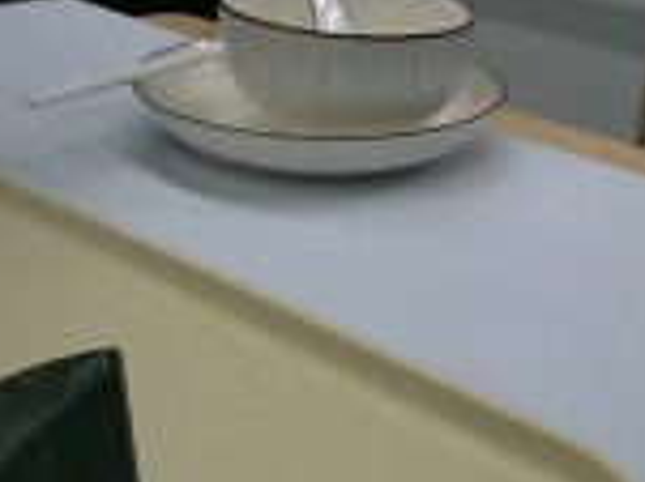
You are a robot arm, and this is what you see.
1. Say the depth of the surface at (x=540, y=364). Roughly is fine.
29 centimetres
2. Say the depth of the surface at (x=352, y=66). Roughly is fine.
39 centimetres
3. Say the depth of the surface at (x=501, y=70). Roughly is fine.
169 centimetres
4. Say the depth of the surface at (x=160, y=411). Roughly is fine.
27 centimetres
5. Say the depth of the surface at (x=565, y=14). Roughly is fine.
156 centimetres
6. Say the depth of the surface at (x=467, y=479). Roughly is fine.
24 centimetres
